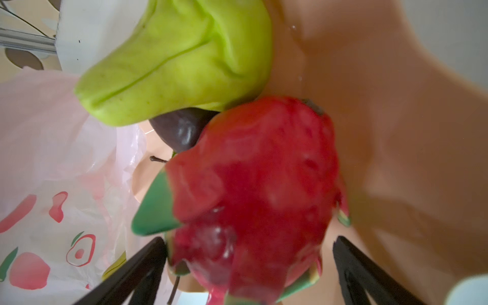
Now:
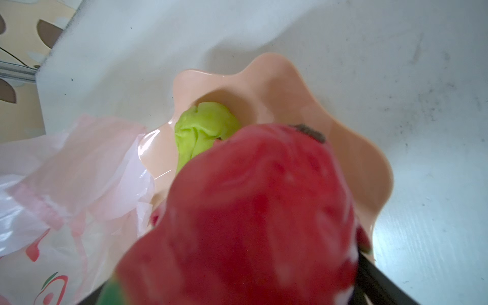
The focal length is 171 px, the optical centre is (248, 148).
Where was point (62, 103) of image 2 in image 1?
[77, 70]
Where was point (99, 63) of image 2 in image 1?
[96, 14]
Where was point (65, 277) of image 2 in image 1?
[93, 236]
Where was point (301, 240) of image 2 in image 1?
moved
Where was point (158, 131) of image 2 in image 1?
hidden
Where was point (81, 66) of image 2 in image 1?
[83, 24]
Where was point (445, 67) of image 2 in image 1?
out of view
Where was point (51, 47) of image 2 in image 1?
[59, 9]
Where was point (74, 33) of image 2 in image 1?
out of view
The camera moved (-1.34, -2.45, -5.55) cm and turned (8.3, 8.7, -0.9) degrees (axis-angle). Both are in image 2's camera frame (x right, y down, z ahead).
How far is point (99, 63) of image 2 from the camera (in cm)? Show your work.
Match in image 1: (96, 14)
Lens distortion: small, but non-square pixels can throw off triangulation
Depth ≈ 35.1 cm
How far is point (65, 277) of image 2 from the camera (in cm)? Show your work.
Match in image 1: (93, 236)
Lens distortion: small, but non-square pixels can throw off triangulation
Depth ≈ 29.9 cm
